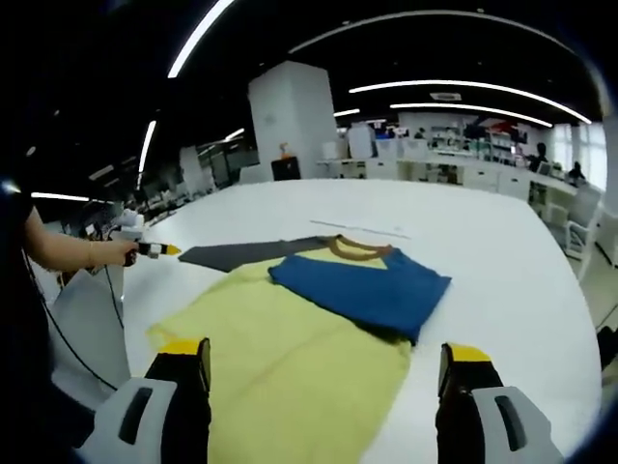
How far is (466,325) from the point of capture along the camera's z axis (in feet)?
0.67

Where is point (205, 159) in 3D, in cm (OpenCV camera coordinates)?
(-333.3, -258.9, 485.2)

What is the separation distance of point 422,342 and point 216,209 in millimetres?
1146

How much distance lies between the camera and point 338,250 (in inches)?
16.31

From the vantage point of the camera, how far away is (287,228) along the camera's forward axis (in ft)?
1.90

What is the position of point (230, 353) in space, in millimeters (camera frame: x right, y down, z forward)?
(-118, 137, 226)

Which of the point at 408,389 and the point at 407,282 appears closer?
the point at 408,389

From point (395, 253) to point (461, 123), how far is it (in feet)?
23.04

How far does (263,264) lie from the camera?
404 mm

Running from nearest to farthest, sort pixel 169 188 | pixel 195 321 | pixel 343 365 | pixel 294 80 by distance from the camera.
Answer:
pixel 343 365, pixel 195 321, pixel 294 80, pixel 169 188

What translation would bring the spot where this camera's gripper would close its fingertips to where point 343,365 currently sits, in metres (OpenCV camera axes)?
(0.014, 0.071, 0.069)

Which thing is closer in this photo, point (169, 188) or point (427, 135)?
point (169, 188)

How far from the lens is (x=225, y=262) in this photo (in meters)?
0.45

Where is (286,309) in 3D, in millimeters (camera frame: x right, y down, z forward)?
(-50, 89, 289)

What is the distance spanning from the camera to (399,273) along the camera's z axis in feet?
1.04

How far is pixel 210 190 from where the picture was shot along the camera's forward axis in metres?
5.15

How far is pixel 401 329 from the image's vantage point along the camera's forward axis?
209mm

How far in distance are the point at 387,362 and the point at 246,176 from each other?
198.9cm

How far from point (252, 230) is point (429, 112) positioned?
7137 millimetres

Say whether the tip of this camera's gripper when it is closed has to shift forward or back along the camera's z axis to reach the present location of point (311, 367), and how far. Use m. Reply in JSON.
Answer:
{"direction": "forward", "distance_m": 0.073}

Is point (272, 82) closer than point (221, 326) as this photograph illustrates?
No

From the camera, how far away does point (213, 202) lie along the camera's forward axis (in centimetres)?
126.7

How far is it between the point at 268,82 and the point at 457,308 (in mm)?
3599

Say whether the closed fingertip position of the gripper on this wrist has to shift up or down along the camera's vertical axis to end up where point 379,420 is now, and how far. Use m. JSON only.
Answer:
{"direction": "down", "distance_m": 0.101}

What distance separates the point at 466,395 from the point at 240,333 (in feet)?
0.90

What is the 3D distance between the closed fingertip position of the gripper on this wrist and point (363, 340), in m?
0.12

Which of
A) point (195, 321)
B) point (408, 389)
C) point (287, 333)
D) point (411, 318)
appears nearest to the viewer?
point (408, 389)
